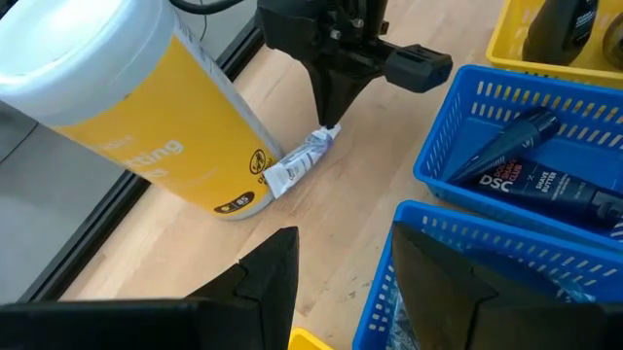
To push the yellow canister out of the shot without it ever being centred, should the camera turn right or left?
right
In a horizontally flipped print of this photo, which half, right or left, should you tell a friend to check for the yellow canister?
right
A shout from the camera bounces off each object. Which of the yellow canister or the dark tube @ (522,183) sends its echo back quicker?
the yellow canister
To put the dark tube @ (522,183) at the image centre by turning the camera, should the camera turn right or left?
right
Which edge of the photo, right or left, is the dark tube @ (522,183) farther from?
left
